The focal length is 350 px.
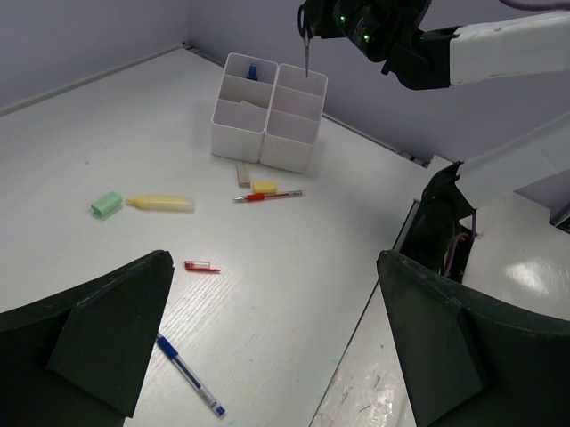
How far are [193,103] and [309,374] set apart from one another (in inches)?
23.46

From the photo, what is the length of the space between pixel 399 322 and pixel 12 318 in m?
0.113

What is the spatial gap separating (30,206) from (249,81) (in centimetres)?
40.8

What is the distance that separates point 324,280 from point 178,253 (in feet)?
0.709

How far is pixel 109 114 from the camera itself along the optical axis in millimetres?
670

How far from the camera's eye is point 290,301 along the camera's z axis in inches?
19.12

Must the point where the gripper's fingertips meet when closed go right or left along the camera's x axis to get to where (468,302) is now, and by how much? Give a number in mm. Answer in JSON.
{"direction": "right", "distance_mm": 51}

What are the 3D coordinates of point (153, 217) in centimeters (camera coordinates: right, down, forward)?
(-20.4, -0.2, 53.1)

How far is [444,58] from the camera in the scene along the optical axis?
405mm

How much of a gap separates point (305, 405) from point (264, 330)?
0.329ft

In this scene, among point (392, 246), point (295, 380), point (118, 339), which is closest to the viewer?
point (118, 339)

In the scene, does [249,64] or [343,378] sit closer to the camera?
[343,378]

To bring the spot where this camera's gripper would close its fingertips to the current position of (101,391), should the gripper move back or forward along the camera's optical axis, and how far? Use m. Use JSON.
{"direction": "back", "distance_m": 0.053}

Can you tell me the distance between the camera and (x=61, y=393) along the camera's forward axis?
0.260 feet

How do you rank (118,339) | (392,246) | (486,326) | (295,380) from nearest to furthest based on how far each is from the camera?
(486,326), (118,339), (295,380), (392,246)

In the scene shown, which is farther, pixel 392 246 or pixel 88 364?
pixel 392 246

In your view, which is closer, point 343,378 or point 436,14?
point 343,378

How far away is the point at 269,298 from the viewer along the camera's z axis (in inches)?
18.92

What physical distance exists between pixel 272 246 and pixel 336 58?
50.5 centimetres

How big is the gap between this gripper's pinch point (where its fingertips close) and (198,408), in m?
0.308

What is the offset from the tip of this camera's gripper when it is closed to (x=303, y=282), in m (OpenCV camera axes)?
(0.029, 0.077, 0.361)

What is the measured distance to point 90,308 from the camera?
0.299 feet

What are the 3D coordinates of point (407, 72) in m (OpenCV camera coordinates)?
(0.150, -0.182, 0.432)

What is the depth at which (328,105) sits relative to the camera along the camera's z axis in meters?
0.876

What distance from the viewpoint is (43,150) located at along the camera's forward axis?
1.878 feet

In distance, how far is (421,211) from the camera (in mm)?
556

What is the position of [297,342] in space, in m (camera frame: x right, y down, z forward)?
(0.013, 0.160, 0.447)
